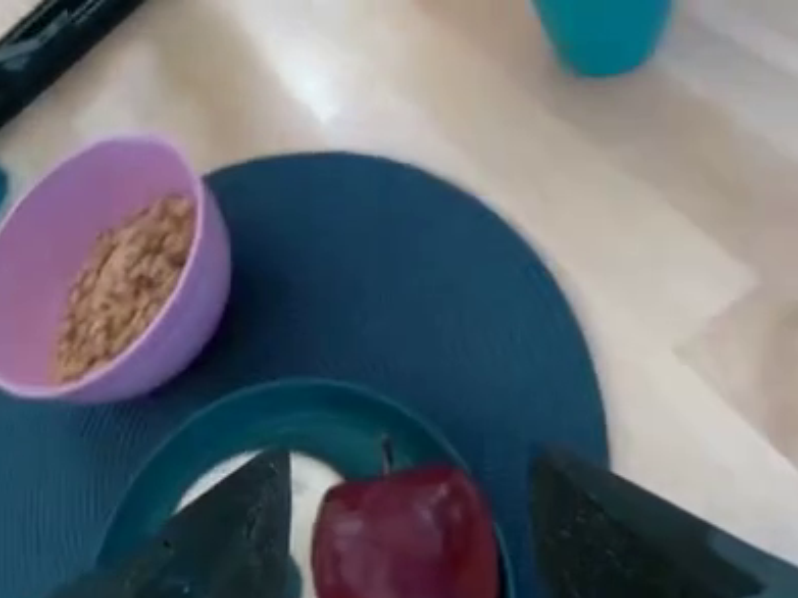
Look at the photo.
Q1. Should the hand be moved left or right to match up with the pale-green cup located at (603,31)?
[A] left
[B] right
A1. [B] right

Q2. Would a 5.1 inches advance of the TCP along its approach vector fall short of the pale-green cup located at (603,31)?
[A] Yes
[B] No
A2. [A] Yes

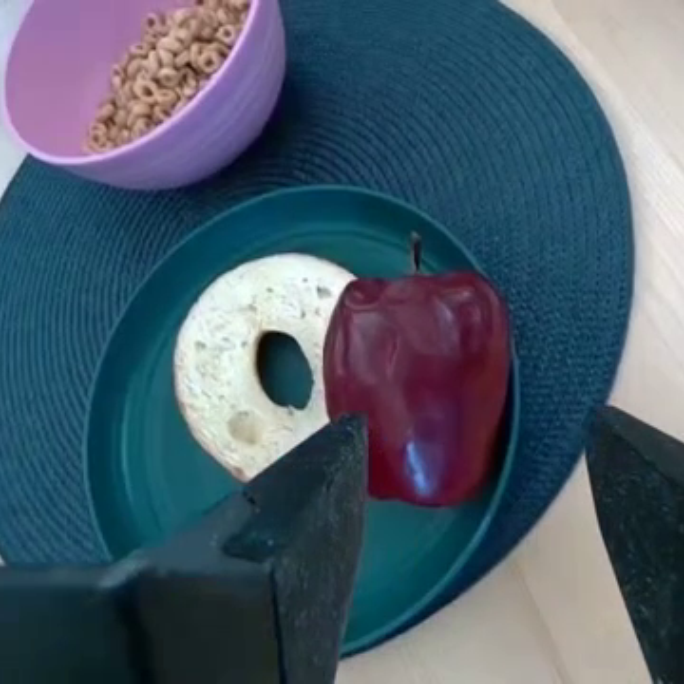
Q3. Should the hand be moved left or right to match up with the bagel located at (247,361)?
[A] left
[B] right
A3. [A] left

Q4. Would a 15 inches advance of the TCP along its approach vector fall short of the bagel located at (247,361)?
[A] No
[B] Yes
A4. [A] No

